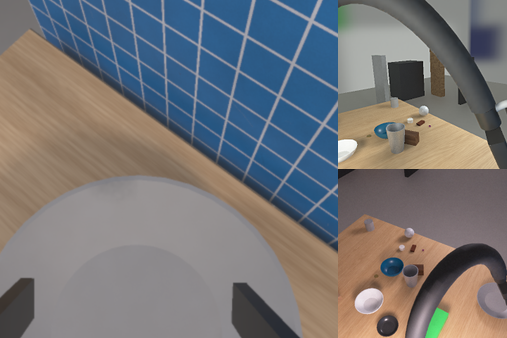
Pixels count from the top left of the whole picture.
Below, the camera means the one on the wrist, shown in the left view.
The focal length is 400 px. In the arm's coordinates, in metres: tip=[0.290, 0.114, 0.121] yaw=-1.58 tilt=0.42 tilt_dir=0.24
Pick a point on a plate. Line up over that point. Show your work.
Plate: pixel (136, 311)
Where the gripper would land: (145, 309)
Offset right in the image ~ -0.005 m
Offset up in the image ~ -0.001 m
Image right, in the arm's axes = (cos(yaw), sin(yaw)) = (cos(-1.58), sin(-1.58)) = (-0.009, -1.000)
Image up, in the arm's axes = (-sin(yaw), cos(yaw)) = (1.000, -0.009)
Move = offset right * image right + offset up * image up = -0.005 * (-0.009, -1.000) + (-0.001) * (1.000, -0.009) = (-0.001, 0.005) m
Goal = tip + move = (0.290, 0.114) + (-0.001, 0.005) = (0.289, 0.119) m
Distance to move = sqrt((-0.001)**2 + 0.005**2) = 0.005 m
Lined up already (within 0.02 m)? 0.005 < 0.02, so yes
